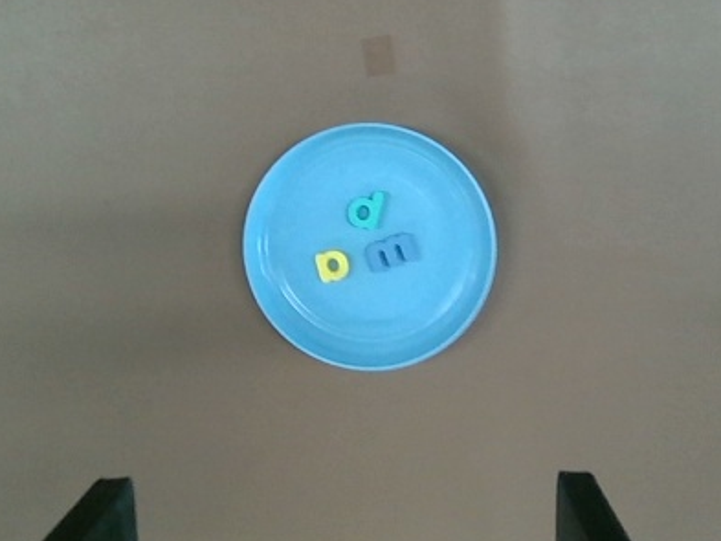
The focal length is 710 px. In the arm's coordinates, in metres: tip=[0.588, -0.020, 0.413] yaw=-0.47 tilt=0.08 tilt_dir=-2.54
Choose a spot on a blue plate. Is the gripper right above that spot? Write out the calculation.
Blue plate: at (371, 248)
Spot straight below the gripper: (402, 213)
Offset right in the image ≈ -0.025 m
Offset up in the image ≈ -0.027 m
Image right, in the arm's axes = (cos(yaw), sin(yaw)) = (cos(-0.47), sin(-0.47)) = (0.892, -0.453)
Image up, in the arm's axes = (-sin(yaw), cos(yaw)) = (0.453, 0.892)
Move = offset right · image right + offset up · image up = -0.025 · (0.892, -0.453) + (-0.027) · (0.453, 0.892) = (-0.035, -0.013) m
New position = tip + move = (0.588, -0.020) + (-0.035, -0.013) = (0.553, -0.033) m
Distance to move = √((-0.035)² + (-0.013)²) = 0.037 m
Lined up (within 0.02 m)? 0.037 ≥ 0.02, so no
